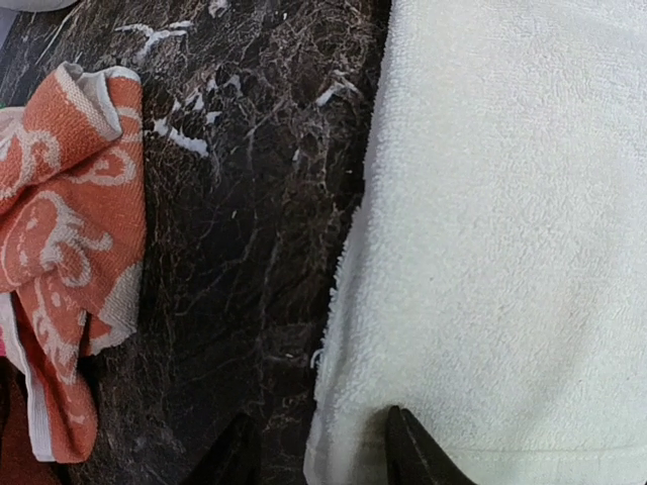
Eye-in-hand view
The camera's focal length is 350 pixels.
Which is at less depth: the spot at (215,282) or the spot at (462,152)? The spot at (462,152)
please estimate depth for the spot at (567,427) 0.083 metres
camera to the spot at (481,115) distance pls 0.094 metres
I'd like the distance from the camera to the spot at (387,316). 0.098 metres
Roughly how far is the spot at (462,152) from the spot at (298,298) in the actual scene? 0.071 metres
